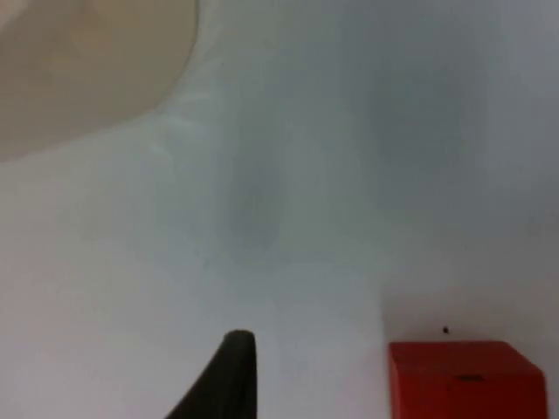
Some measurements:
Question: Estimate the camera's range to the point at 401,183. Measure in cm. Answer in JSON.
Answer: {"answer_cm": 23.7}

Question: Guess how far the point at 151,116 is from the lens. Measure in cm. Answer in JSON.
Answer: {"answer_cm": 25.5}

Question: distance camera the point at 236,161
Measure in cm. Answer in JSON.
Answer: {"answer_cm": 24.9}

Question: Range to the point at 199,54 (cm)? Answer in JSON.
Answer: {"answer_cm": 25.5}

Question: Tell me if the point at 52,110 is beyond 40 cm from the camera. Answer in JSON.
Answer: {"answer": false}

